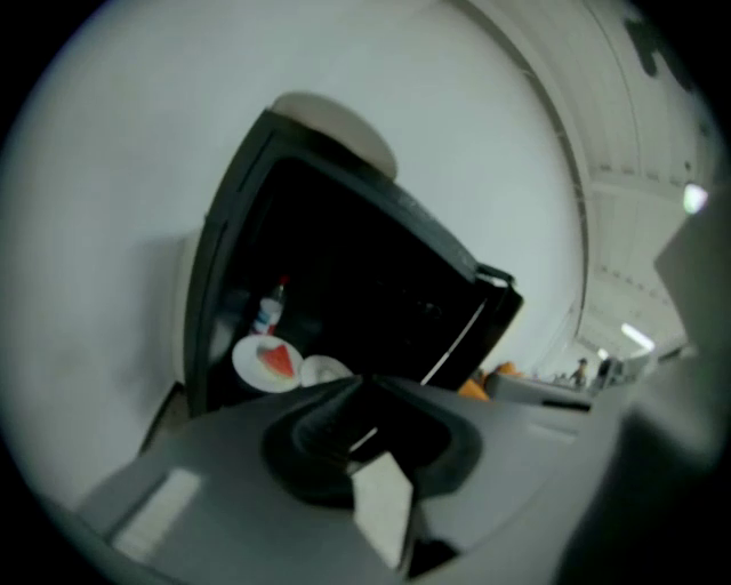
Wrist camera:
Question: does point 359,167 sit further than 0.2 m away from the lens
[1] Yes
[2] No
Answer: [2] No

Question: Distance of point 443,358 from the lens?
[1] 0.281 m
[2] 0.144 m
[3] 0.547 m
[4] 1.065 m
Answer: [1] 0.281 m

Question: Which is closest to the camera between the open fridge at 215,280 and the red-slice plate at 268,362?
[1] the red-slice plate
[2] the open fridge
Answer: [2] the open fridge

Question: Range to point 492,168?
[1] 0.277 m
[2] 1.221 m
[3] 0.581 m
Answer: [3] 0.581 m

Question: What's the camera depth reading for point 299,375?
[1] 0.328 m
[2] 0.177 m
Answer: [1] 0.328 m

Question: From the camera, how far is point 433,217?
[1] 0.176 m
[2] 0.332 m
Answer: [1] 0.176 m

Question: Let me know the depth of point 480,219.
[1] 0.396 m
[2] 0.664 m
Answer: [2] 0.664 m

Question: Distance of the red-slice plate at 268,362 relative to the open fridge at 215,280?
[1] 0.238 m
[2] 0.122 m
Answer: [1] 0.238 m

